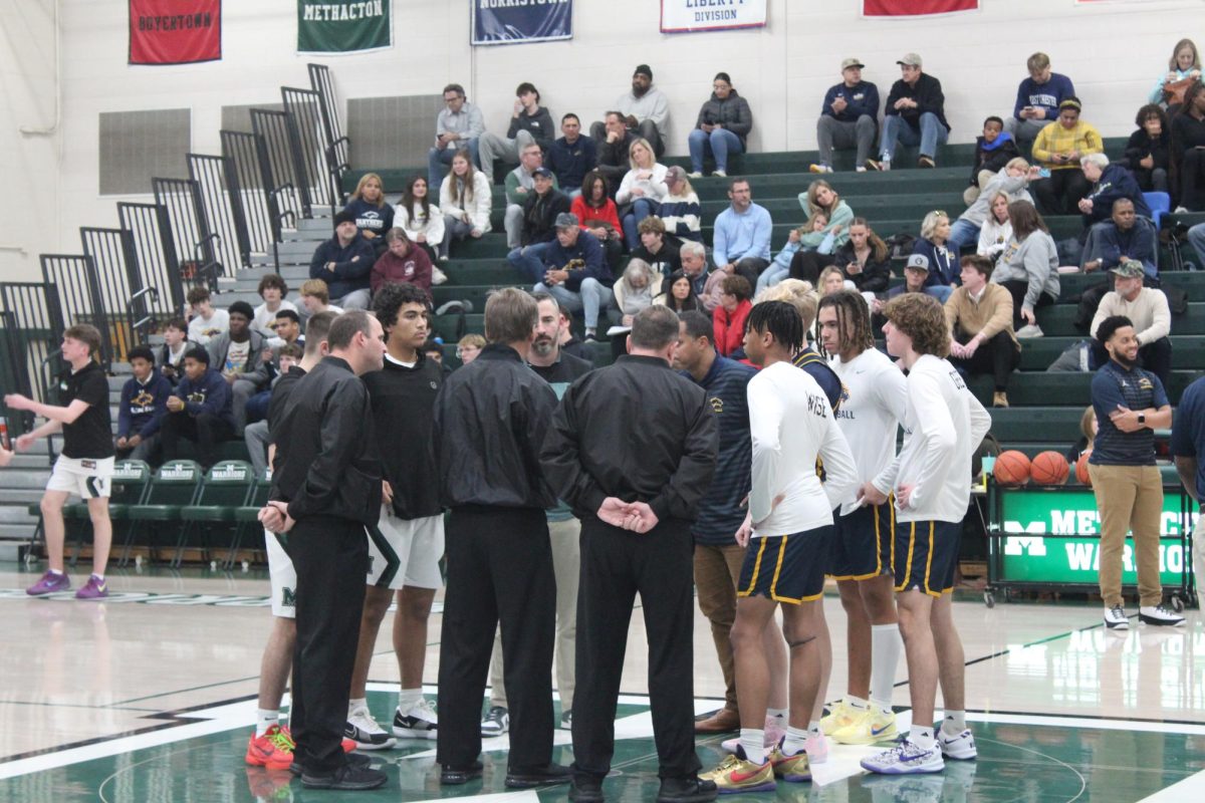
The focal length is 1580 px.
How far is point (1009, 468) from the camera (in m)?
11.992
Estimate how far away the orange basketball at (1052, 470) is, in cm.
1193.0
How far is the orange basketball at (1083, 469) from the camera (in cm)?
1187.5
